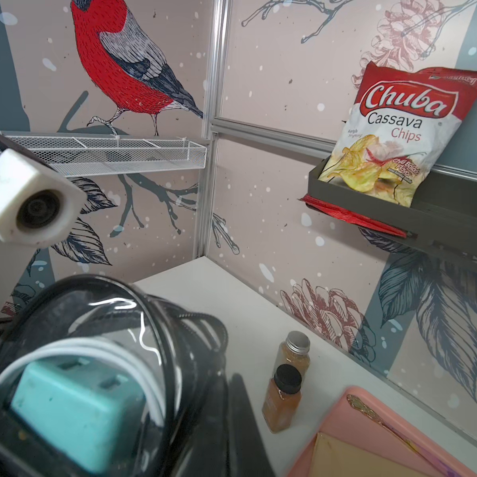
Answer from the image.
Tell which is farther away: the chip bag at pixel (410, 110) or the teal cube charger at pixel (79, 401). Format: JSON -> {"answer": "chip bag"}
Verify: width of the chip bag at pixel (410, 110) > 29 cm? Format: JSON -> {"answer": false}
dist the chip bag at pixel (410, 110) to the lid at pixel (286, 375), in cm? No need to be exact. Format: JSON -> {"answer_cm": 44}
